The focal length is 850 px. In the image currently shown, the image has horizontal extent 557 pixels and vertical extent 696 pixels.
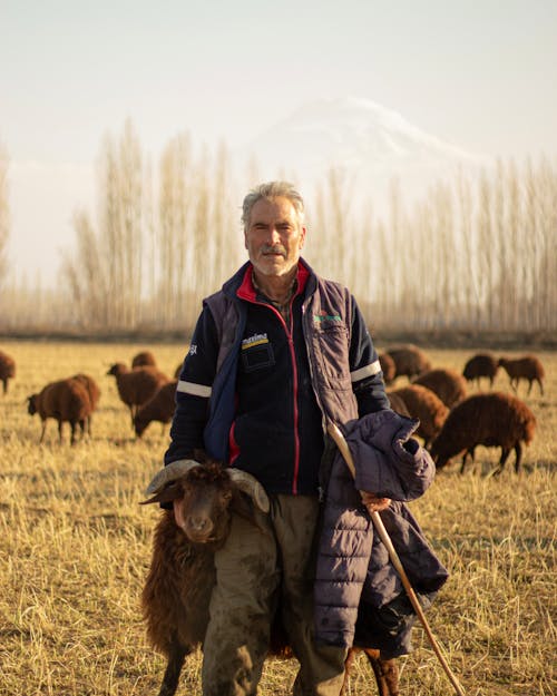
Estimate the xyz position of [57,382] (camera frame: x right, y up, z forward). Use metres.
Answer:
(-3.56, -0.56, 13.62)

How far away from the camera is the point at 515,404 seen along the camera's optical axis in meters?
10.9

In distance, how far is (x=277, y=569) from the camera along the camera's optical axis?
133 inches

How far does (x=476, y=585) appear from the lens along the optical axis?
19.8 feet

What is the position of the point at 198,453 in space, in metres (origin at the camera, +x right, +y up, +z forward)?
(-0.32, -0.43, 3.43)

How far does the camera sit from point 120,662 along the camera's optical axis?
485cm

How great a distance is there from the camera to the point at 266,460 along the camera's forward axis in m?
3.35

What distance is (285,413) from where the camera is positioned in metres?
3.35

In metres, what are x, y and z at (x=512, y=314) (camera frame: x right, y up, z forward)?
(15.76, 2.25, 56.88)

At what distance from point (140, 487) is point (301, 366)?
20.8 ft

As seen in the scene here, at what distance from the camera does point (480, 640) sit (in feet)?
16.8

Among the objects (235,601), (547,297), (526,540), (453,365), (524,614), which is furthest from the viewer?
(547,297)

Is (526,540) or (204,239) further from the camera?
(204,239)

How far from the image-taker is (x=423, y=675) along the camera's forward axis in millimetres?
4613

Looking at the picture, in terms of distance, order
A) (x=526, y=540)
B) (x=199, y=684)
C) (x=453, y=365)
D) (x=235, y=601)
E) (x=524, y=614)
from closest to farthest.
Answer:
(x=235, y=601) < (x=199, y=684) < (x=524, y=614) < (x=526, y=540) < (x=453, y=365)

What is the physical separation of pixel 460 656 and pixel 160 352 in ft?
119

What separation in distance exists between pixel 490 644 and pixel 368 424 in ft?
8.02

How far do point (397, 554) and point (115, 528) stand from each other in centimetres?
461

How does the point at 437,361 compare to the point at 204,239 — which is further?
the point at 204,239

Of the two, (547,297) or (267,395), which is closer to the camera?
(267,395)

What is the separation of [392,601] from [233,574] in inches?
26.4

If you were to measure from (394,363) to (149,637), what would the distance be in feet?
62.5

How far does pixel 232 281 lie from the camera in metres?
3.52
